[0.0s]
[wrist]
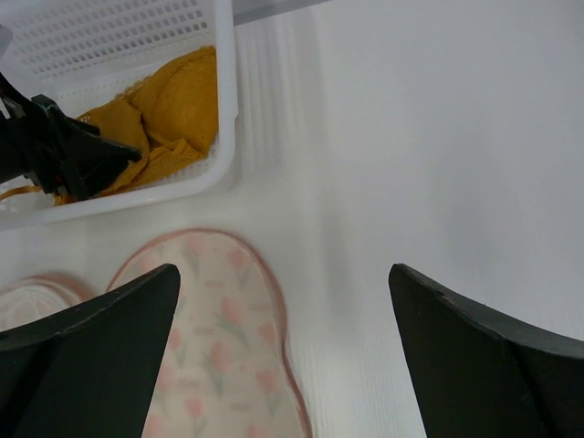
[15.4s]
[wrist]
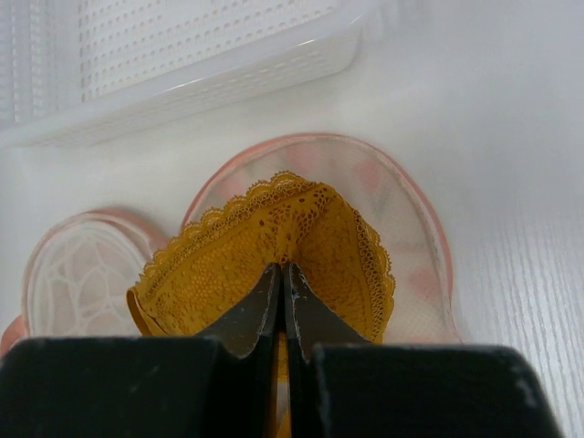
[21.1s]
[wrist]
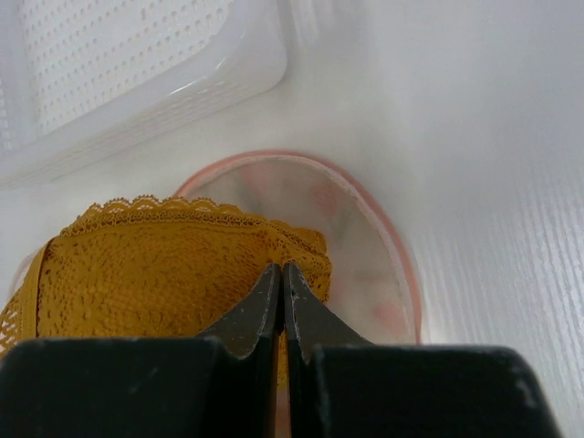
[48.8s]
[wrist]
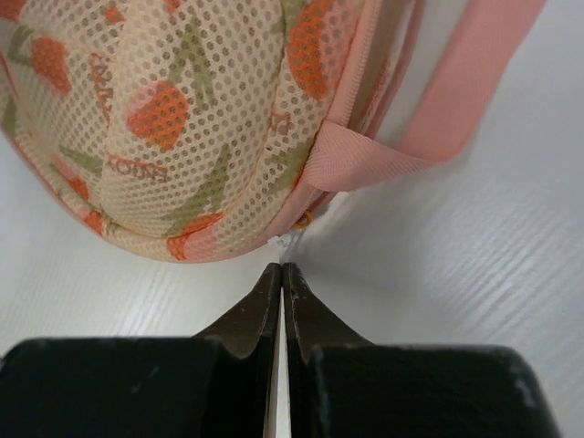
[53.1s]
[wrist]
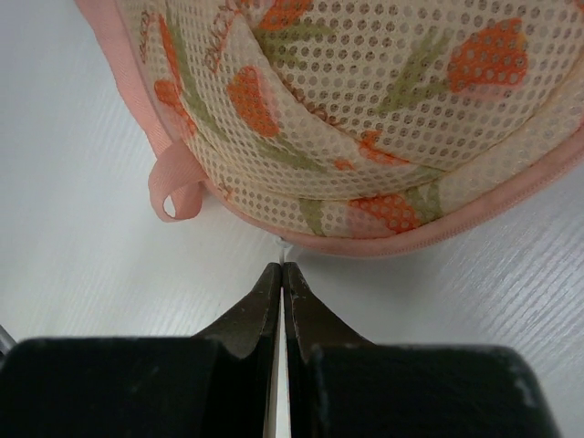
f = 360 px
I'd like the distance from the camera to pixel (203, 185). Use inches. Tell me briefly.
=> The depth is 6.5 inches.
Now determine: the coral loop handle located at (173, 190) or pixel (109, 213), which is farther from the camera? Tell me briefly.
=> Pixel (109, 213) is deeper.
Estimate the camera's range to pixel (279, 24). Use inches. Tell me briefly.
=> It's 3.7 inches away.
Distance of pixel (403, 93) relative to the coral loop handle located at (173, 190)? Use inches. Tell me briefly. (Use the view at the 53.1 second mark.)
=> I'd say 3.7 inches.
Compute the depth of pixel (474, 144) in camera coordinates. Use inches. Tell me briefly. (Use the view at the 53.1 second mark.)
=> Depth: 3.9 inches.
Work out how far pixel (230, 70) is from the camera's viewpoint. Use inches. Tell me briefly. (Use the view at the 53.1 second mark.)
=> That's 4.2 inches.
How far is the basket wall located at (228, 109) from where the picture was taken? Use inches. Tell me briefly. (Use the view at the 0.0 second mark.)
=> Maybe 12.0 inches.
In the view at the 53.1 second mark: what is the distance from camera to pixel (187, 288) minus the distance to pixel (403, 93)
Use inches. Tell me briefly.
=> Pixel (187, 288) sits 3.3 inches further back.
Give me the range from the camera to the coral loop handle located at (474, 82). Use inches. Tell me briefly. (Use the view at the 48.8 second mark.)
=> That's 4.5 inches.
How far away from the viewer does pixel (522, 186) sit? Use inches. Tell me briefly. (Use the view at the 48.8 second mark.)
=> 4.7 inches from the camera.
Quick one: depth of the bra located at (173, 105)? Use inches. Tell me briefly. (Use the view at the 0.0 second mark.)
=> I'd estimate 16.0 inches.
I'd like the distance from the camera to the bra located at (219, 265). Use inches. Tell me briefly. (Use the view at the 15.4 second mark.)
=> The bra located at (219, 265) sits about 6.3 inches away.
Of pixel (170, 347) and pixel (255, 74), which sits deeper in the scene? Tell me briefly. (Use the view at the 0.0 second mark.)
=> That would be pixel (255, 74).
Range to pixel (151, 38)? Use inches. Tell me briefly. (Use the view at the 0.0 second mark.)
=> 17.7 inches, roughly.
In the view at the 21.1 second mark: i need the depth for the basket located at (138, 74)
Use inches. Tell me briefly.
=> Looks like 11.3 inches.
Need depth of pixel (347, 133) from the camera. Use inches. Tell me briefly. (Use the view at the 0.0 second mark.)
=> Close to 15.2 inches.
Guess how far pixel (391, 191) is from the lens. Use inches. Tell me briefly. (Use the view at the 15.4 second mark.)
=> Its depth is about 9.6 inches.
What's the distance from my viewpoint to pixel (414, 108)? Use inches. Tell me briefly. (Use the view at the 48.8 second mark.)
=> It's 4.8 inches away.
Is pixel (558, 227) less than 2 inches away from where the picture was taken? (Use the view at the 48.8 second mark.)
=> No.
